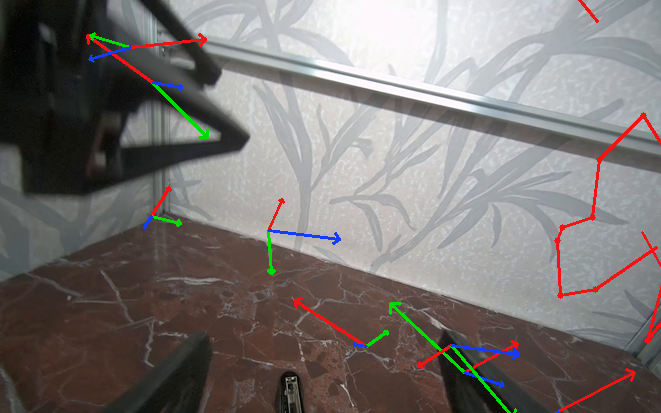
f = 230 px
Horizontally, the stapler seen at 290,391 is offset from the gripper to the left.
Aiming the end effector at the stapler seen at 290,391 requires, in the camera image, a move down.
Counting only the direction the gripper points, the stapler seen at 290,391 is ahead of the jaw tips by 8.3 centimetres.
